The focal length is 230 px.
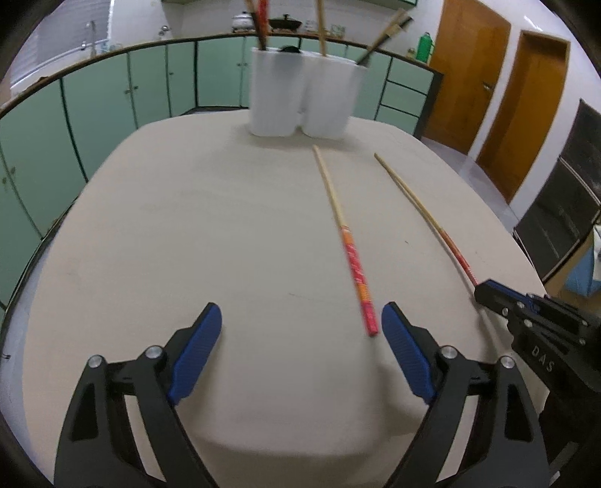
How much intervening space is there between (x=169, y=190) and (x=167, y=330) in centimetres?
14.1

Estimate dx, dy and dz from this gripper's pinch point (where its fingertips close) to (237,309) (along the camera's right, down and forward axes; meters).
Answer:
(-0.038, 0.003, -0.001)

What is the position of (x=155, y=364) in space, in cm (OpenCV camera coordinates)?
(-5.2, 4.2, 6.2)

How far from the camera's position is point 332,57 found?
23.7 cm

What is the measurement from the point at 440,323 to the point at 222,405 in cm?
14.8

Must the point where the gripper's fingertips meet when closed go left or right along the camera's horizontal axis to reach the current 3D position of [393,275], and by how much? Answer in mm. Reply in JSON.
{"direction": "right", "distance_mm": 68}

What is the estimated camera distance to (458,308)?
14.6 centimetres

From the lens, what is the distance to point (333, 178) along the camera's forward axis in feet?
0.771

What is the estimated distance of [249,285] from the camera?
141mm

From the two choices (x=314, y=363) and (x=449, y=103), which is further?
(x=449, y=103)

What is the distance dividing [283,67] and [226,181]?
153 mm

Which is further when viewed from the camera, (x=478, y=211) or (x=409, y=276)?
(x=478, y=211)

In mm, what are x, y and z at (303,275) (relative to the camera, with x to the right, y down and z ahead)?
(1, 20, 152)

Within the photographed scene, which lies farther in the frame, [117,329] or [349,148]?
[349,148]

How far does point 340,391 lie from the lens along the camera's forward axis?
104 mm

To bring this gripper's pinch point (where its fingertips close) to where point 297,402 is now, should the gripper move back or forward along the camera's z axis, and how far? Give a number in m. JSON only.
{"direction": "back", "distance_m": 0.032}

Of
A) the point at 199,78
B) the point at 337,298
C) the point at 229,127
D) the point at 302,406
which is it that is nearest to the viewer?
the point at 302,406

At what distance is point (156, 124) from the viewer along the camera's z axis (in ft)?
1.031

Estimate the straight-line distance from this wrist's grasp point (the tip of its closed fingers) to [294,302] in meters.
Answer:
0.008

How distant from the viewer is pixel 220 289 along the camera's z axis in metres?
0.137

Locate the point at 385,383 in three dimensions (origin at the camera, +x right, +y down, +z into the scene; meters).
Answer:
(0.048, 0.079, 0.108)

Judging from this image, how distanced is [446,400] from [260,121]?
32.3 cm

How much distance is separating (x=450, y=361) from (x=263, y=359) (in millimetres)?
91

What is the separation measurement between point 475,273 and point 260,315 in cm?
19.4

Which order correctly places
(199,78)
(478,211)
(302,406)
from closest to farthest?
(302,406) < (478,211) < (199,78)

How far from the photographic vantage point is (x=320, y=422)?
3.62 inches

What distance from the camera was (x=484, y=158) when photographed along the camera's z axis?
1.997 metres
